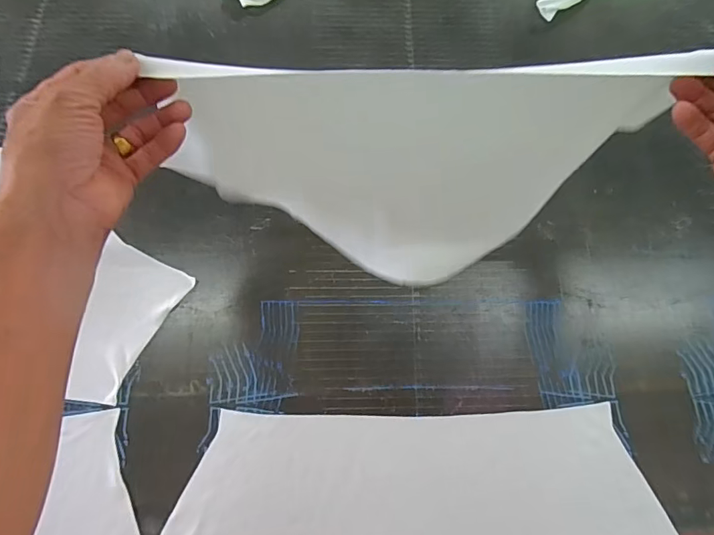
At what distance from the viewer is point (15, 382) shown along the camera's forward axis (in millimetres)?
242

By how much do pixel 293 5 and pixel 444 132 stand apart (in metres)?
0.369

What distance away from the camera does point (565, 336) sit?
0.483 m

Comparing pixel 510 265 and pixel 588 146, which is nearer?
pixel 588 146

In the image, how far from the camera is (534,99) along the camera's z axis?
0.417 m

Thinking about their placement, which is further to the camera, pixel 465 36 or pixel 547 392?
pixel 465 36

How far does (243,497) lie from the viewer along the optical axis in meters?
0.442

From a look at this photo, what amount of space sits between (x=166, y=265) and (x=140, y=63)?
257mm

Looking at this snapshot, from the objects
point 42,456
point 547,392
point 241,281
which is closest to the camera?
point 42,456

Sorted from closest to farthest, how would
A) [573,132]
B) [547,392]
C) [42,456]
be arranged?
[42,456], [573,132], [547,392]

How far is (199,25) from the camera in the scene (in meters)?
0.648

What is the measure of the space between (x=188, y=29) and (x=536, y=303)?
58.9 cm

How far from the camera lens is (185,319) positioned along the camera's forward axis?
1.665ft

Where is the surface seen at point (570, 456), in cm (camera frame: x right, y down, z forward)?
(22.0, 19.4, 45.1)

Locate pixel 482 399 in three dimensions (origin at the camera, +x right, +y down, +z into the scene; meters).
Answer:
(0.132, 0.139, 0.467)

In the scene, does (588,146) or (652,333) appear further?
(652,333)

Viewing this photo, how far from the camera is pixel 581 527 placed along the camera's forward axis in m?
0.433

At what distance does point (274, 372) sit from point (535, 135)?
35.9 centimetres

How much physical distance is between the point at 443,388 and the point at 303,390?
146 mm

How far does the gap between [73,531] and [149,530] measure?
6.8cm

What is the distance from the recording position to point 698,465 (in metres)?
0.437

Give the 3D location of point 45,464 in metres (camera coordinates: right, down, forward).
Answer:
(-0.169, 0.108, 0.259)

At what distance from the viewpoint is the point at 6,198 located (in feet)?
0.830
